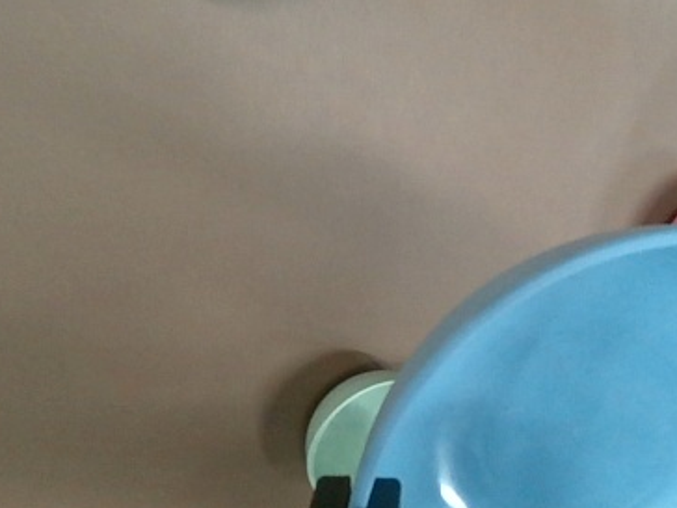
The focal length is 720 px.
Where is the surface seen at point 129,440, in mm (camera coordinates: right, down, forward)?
(-159, 143, 563)

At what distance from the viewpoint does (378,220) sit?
585 mm

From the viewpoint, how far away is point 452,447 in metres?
0.181

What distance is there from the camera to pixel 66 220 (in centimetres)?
47.7

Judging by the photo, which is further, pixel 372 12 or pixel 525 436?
pixel 372 12

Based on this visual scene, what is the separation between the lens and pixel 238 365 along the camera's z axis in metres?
0.580

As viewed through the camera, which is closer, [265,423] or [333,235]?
[333,235]

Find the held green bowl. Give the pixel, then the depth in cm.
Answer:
(345, 428), 58.7 cm

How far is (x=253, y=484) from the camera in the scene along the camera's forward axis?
2.089 ft

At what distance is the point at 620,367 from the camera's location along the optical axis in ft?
0.568

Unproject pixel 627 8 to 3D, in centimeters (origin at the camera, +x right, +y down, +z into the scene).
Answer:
(25.1, -21.3, 60.9)

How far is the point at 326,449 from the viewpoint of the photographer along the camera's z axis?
0.584m

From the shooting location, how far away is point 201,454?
1.965 feet

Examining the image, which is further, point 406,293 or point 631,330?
point 406,293

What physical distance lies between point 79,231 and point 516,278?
0.403m

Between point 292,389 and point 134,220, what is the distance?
0.672 feet

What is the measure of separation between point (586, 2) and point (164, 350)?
439 mm

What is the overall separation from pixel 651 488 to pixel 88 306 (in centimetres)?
41.3
